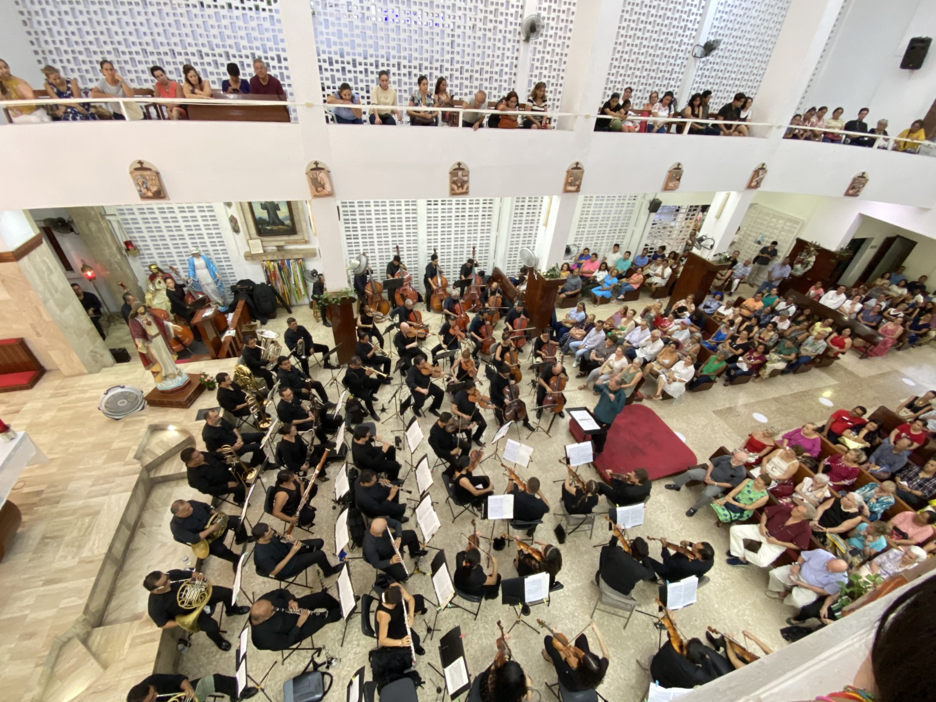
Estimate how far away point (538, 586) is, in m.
4.59
